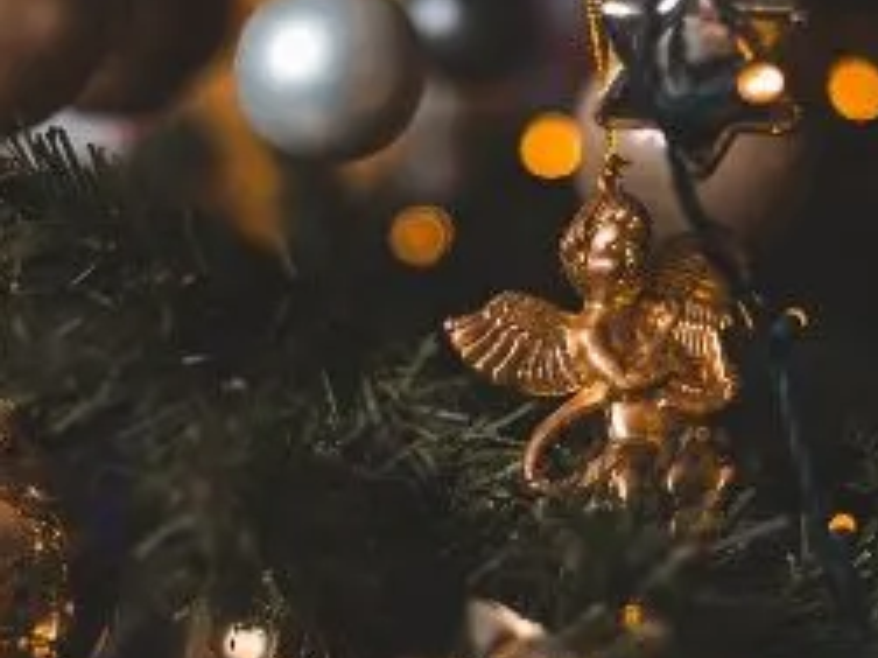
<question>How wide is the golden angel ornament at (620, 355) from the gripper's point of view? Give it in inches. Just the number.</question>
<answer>2.3</answer>
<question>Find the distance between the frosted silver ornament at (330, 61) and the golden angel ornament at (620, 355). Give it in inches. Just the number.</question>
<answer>3.9</answer>
